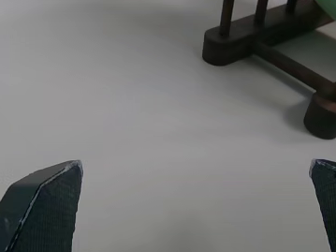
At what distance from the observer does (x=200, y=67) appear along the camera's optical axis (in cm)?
26.0

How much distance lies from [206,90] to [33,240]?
184 mm

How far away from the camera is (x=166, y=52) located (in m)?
0.271

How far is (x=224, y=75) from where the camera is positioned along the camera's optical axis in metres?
0.254

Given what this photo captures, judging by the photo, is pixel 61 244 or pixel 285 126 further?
pixel 285 126

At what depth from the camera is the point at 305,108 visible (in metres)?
0.231

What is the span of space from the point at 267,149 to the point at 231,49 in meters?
0.089

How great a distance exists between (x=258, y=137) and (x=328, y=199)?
114mm

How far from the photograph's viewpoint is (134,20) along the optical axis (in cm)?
30.4

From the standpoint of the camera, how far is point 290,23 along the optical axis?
29.2 cm

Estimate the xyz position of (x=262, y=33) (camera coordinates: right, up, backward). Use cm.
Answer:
(6.9, 6.7, -27.4)

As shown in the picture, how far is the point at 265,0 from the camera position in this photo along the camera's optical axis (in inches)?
10.61

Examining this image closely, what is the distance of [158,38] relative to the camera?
285 millimetres

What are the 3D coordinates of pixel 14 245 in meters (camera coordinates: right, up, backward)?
(-0.026, -0.020, -0.061)

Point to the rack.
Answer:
(312, 69)

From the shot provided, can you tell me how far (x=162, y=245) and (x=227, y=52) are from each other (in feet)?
0.514
